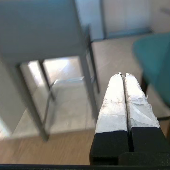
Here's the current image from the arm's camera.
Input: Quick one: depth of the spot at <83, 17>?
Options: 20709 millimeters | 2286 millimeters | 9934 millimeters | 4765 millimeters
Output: 2286 millimeters
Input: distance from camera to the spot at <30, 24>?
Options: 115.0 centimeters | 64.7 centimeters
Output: 64.7 centimeters
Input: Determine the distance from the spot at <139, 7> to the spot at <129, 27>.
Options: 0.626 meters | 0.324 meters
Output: 0.324 meters
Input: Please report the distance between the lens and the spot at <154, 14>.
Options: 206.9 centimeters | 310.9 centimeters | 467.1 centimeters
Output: 206.9 centimeters
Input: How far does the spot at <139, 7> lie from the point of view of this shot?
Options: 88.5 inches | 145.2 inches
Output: 88.5 inches
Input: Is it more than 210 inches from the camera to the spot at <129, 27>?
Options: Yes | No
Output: No
